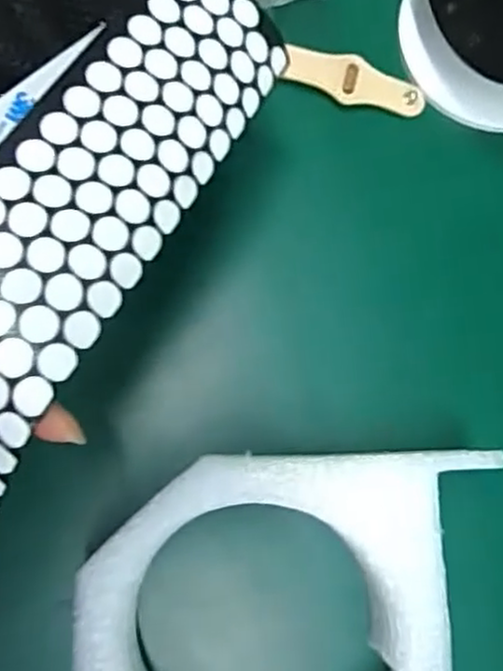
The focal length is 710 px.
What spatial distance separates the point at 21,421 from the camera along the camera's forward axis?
0.18 metres

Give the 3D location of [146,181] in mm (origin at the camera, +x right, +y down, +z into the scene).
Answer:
(-30, -44, 198)

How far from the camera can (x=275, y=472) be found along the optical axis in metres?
0.24

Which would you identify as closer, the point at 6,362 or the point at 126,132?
the point at 6,362

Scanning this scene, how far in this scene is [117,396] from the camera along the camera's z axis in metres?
0.30

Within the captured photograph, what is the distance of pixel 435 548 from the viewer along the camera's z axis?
0.23m

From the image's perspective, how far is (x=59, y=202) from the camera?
0.19 meters

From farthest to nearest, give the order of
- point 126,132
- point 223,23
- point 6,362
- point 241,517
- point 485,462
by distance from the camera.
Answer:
point 241,517, point 485,462, point 223,23, point 126,132, point 6,362

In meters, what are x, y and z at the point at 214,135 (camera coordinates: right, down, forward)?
(-0.012, -0.061, 0.213)

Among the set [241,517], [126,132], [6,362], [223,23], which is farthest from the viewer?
[241,517]

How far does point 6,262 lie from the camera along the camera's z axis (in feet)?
0.59

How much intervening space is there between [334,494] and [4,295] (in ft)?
0.41

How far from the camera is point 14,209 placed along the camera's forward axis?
183mm

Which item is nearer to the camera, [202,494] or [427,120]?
[202,494]

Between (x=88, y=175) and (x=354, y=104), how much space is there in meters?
0.14

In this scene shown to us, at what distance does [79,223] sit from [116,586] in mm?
119

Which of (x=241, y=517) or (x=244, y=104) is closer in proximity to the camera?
(x=244, y=104)

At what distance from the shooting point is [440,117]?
0.30 metres

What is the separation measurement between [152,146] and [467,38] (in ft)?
0.44

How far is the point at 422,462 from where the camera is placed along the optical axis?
0.24 metres

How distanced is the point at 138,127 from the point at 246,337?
134 mm

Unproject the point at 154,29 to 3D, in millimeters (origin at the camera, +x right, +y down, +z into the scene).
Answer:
(-29, -92, 208)

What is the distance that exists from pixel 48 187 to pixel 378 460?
0.14 meters
